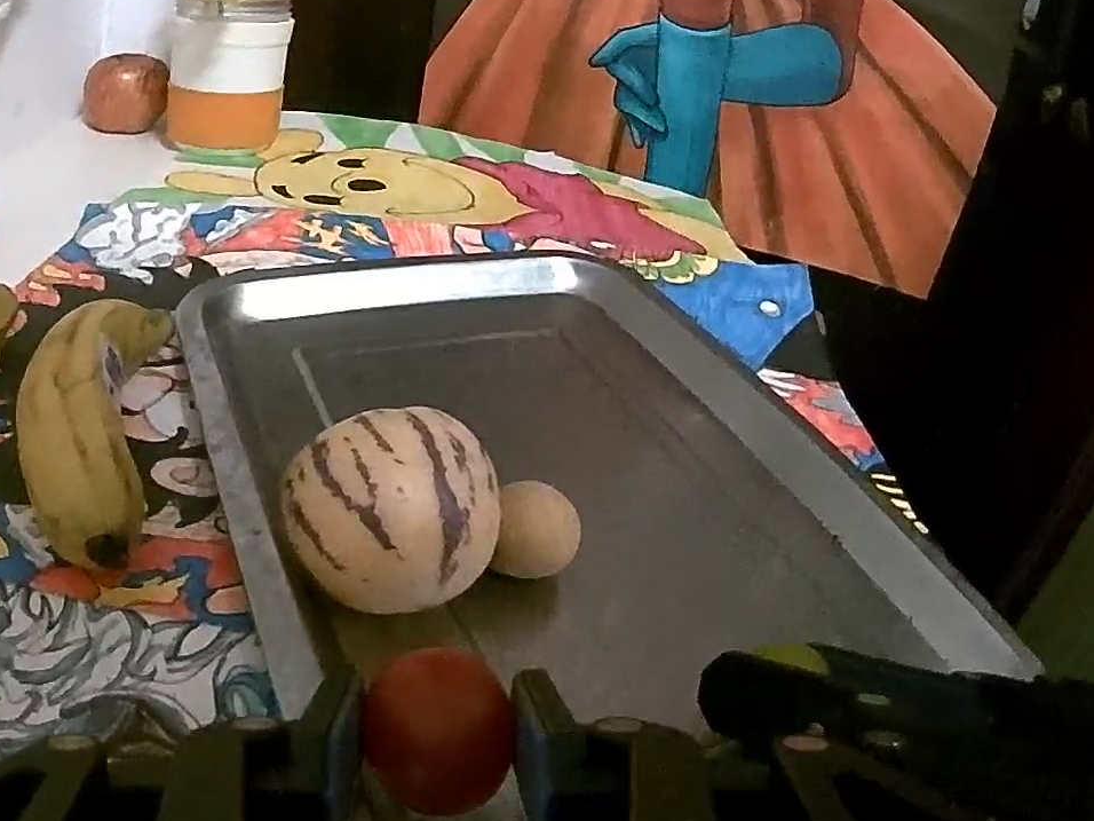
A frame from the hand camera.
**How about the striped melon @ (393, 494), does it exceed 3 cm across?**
yes

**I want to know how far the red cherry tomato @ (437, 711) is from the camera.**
12.7 cm

